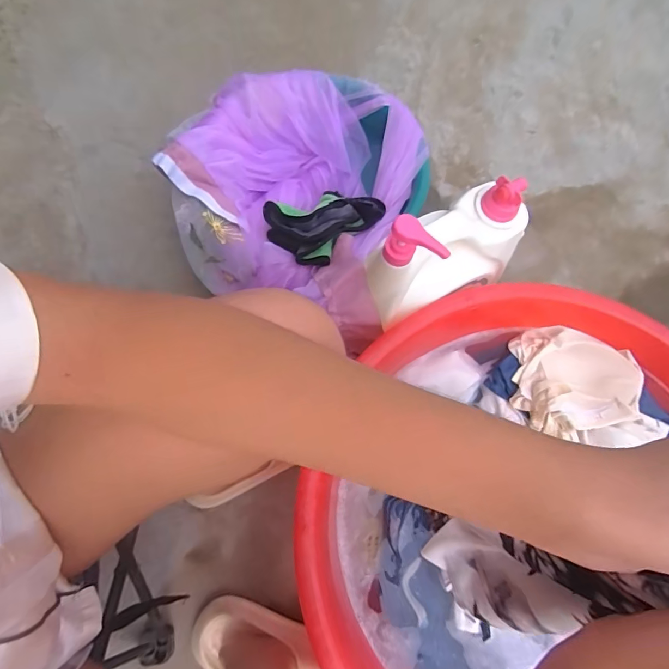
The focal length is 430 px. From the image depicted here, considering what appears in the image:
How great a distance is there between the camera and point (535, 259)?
79.3cm

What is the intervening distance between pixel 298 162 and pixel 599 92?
68.3cm

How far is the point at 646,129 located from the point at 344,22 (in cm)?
67.0

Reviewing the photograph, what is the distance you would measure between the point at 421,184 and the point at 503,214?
0.184 m

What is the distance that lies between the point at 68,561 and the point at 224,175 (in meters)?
0.521

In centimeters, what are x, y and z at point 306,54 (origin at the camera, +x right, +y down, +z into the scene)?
(-5.9, -60.0, 92.2)

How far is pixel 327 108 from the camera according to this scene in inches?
29.67

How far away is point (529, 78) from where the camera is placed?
91.4 cm

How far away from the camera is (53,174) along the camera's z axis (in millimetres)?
811

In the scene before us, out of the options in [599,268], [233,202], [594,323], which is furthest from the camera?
[599,268]

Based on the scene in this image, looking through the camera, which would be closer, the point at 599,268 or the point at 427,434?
the point at 427,434

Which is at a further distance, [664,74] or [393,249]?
[664,74]

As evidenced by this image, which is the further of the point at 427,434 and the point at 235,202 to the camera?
the point at 235,202

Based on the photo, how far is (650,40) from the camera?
95.3 centimetres

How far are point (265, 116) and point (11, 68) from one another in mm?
644

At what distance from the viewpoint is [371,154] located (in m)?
0.744

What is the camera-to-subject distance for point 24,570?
0.276 meters

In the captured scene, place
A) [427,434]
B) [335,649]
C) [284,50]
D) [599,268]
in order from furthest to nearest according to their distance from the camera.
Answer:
[284,50], [599,268], [335,649], [427,434]

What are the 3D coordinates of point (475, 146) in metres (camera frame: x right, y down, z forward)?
(0.284, -0.379, 0.866)

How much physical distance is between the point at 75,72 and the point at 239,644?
3.634ft

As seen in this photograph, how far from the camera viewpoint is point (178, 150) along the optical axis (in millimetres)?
631

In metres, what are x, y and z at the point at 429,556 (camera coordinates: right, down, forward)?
(0.073, 0.170, 0.330)

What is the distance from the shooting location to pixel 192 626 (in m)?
0.599
